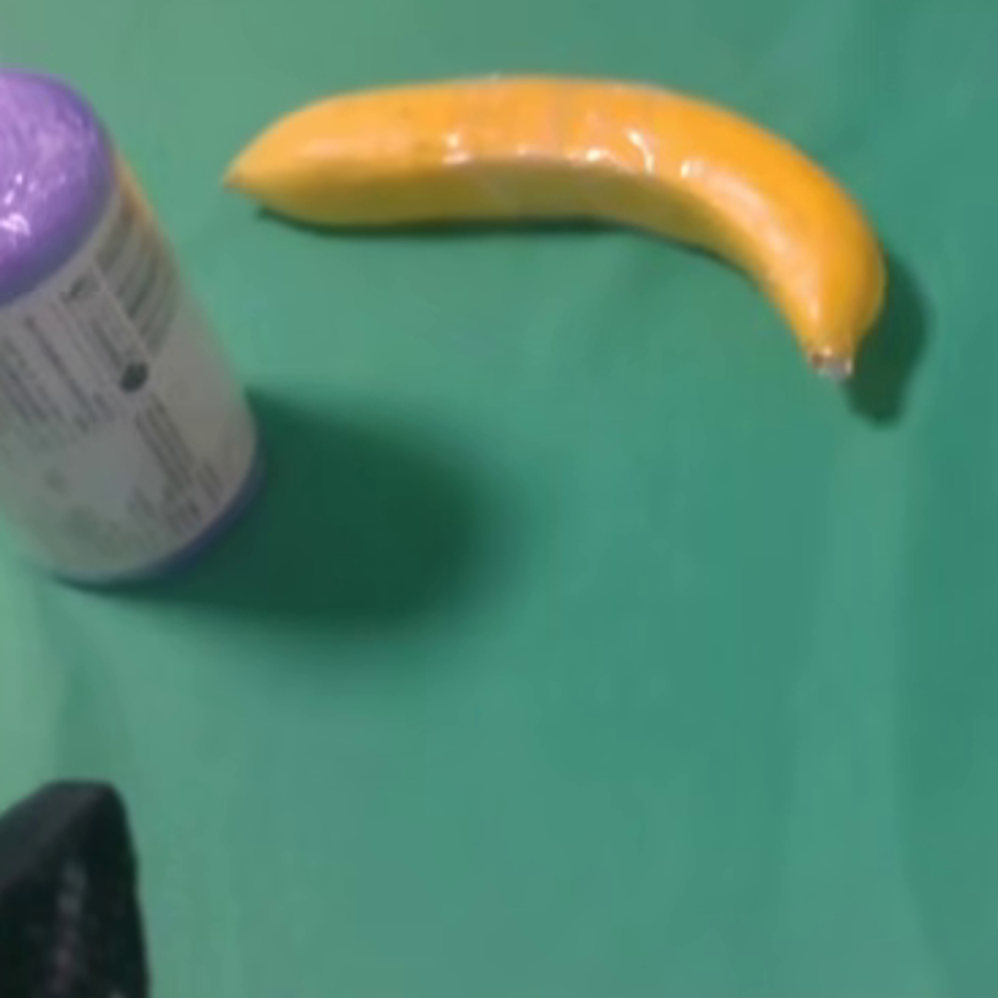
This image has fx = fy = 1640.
Q1. How far must I translate sideways so my jaws align with the can? In inches, please.
A1. left by 5.2

Q2. How much more forward travel do the fingers need to be level with the can? In inches, please. Leave out the unit.
A2. 8.2

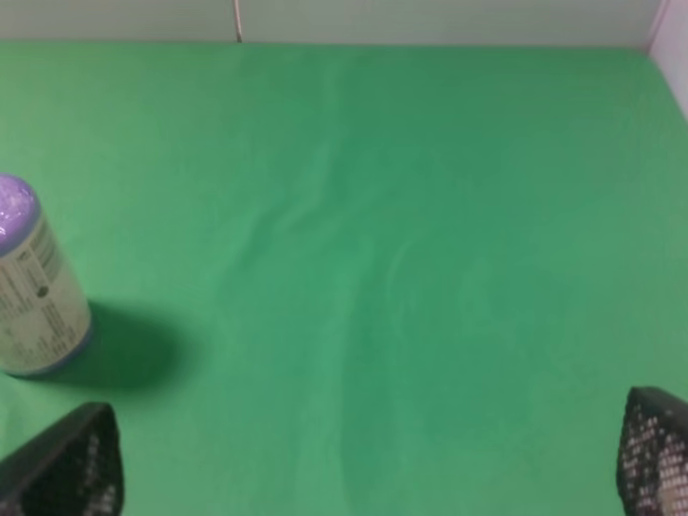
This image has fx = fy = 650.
Q3. How far must I translate sideways so my jaws align with the can at x=32, y=285? In inches, please.
A3. left by 6.6

Q4. How much more forward travel do the fingers need to be level with the can at x=32, y=285? In inches, please. Leave out the unit.
A4. 8.5

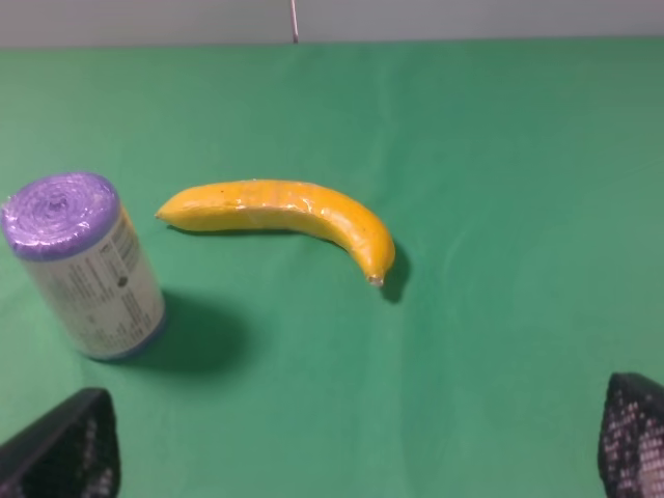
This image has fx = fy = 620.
Q5. How far must I translate sideways so my jaws align with the can? In inches, please.
A5. left by 5.3

Q6. How much more forward travel do the fingers need to be level with the banana? In inches, please. Leave out the unit.
A6. 13.1

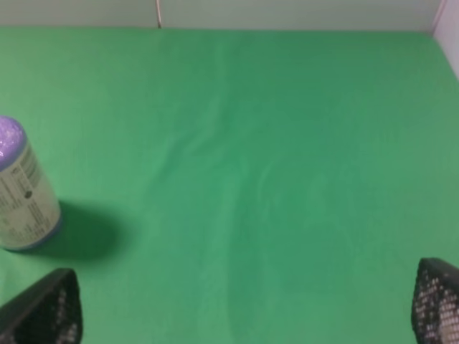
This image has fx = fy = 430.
Q7. How far must I translate sideways so my jaws align with the can at x=21, y=189? In inches, please.
A7. left by 6.6

Q8. How much more forward travel do the fingers need to be level with the can at x=21, y=189? In inches, please. Leave out the unit.
A8. 8.5

